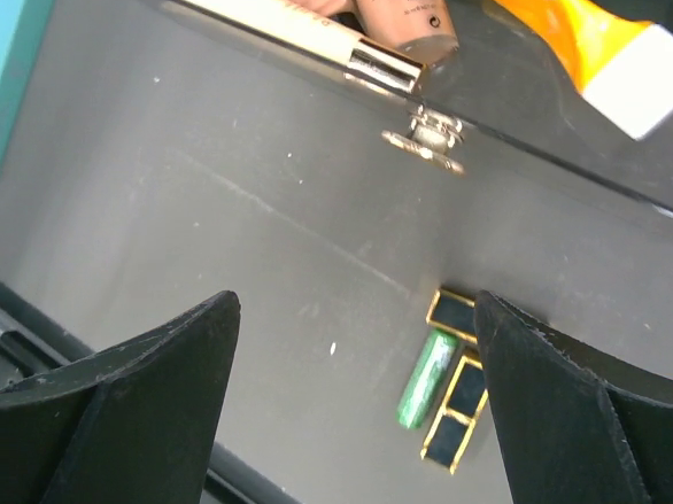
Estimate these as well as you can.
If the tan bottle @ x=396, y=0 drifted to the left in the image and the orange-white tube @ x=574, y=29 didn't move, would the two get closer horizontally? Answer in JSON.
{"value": "no"}

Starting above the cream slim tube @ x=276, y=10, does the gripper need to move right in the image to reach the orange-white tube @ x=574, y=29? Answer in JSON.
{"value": "yes"}

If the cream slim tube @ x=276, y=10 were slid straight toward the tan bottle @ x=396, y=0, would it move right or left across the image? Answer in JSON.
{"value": "right"}

